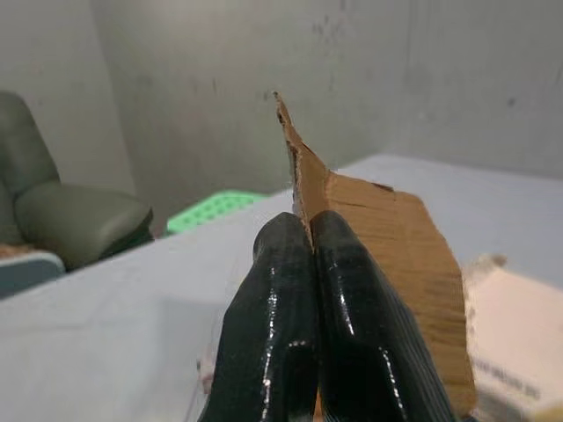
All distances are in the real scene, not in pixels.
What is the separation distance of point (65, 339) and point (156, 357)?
0.081 meters

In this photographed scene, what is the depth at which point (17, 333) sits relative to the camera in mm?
288

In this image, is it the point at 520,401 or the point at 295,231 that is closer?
the point at 295,231

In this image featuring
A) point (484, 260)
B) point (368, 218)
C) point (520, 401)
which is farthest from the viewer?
point (484, 260)

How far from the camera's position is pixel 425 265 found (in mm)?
140

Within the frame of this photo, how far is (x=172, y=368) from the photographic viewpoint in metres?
0.247

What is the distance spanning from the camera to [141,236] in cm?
92.9

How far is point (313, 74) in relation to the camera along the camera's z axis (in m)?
0.868

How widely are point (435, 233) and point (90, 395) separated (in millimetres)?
233

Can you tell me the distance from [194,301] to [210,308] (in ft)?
0.060

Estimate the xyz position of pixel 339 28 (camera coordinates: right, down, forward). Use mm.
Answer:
(133, -407, 819)

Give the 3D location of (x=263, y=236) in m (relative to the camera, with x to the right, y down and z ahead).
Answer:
(-0.004, 0.007, 0.086)

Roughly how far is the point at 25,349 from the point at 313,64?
2.593ft

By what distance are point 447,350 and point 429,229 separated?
0.059m

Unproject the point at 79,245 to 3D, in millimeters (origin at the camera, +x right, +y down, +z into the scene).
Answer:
(-497, 98, 881)

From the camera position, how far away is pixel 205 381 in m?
0.231

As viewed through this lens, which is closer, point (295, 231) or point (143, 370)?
point (295, 231)

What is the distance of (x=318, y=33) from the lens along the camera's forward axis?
2.753 ft

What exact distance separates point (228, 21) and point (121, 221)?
1.961 ft

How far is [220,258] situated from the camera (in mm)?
382

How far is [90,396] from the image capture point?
0.229 metres

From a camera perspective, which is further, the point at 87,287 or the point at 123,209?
the point at 123,209

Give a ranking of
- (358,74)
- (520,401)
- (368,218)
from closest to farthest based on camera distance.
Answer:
1. (368,218)
2. (520,401)
3. (358,74)
